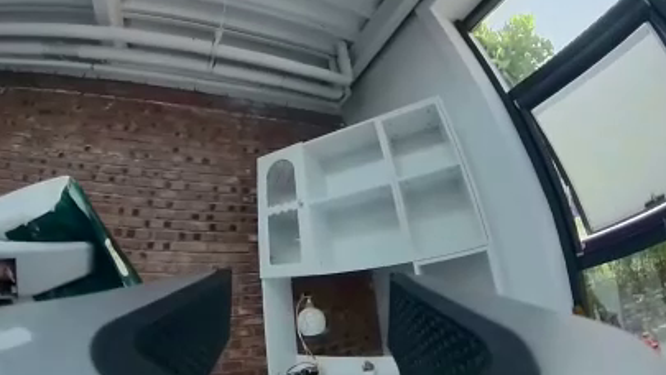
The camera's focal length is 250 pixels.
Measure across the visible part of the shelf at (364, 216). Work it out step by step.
Real size ≈ 68.8 cm
Opposite edges: (342, 129), (377, 267)
Apparent size = √((377 − 342)² + (267 − 129)²) = 142 px
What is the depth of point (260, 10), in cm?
154.1
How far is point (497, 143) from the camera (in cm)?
91.2
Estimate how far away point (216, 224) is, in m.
1.355
